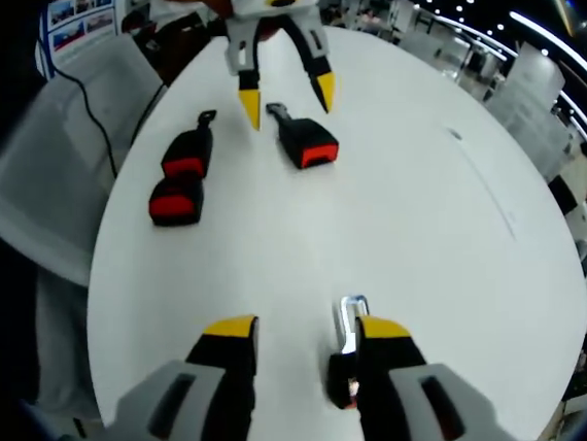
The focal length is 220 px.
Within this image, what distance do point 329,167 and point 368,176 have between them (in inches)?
1.86

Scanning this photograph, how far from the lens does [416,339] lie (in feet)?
0.48

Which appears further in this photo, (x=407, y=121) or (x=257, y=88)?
(x=407, y=121)

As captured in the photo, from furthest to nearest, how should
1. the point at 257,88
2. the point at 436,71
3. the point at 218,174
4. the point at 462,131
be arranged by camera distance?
the point at 436,71 > the point at 462,131 > the point at 218,174 > the point at 257,88

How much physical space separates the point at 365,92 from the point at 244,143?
0.998 ft

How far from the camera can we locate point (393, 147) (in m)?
0.28

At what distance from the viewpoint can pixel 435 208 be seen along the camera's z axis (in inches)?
8.88

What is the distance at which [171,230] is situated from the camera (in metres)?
0.18

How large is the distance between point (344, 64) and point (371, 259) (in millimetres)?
580

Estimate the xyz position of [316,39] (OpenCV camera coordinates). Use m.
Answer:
(0.022, -0.182, 0.163)

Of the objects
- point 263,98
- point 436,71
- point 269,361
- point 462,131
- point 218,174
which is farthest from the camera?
point 436,71

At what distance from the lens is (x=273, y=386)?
0.409 ft

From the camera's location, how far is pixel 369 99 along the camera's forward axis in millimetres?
367

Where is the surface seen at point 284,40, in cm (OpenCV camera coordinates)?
(-3.9, -71.2, 64.7)

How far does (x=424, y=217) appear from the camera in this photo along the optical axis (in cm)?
21.6

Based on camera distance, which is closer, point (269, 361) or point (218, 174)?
point (269, 361)

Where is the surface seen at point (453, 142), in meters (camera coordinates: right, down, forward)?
(0.318, -0.157, 0.329)

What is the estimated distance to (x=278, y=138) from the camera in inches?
10.44

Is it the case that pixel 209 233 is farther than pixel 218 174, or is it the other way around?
pixel 218 174

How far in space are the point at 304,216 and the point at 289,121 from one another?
12.9 centimetres

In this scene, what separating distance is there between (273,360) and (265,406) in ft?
0.13

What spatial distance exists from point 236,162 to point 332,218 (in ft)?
0.41

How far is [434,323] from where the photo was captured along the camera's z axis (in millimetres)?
154
